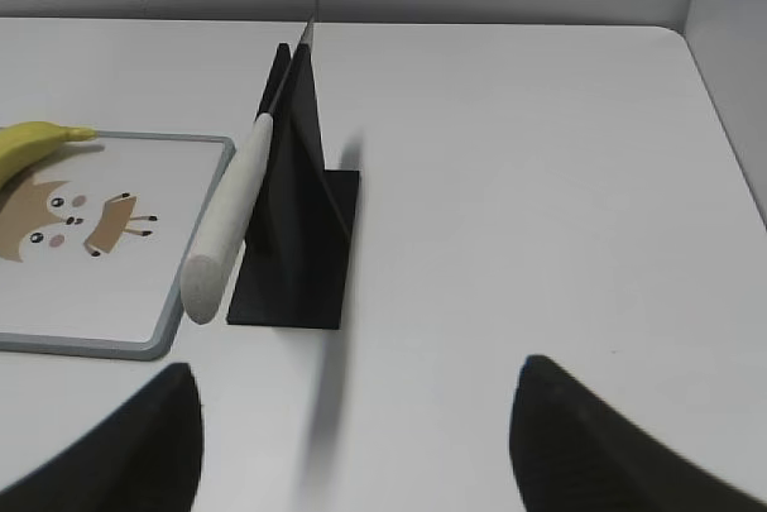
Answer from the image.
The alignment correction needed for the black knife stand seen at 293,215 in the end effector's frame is 0.04 meters left and 0.05 meters down.
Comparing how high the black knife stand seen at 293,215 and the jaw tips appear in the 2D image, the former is higher.
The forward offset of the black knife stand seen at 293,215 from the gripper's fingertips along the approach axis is 0.28 meters.
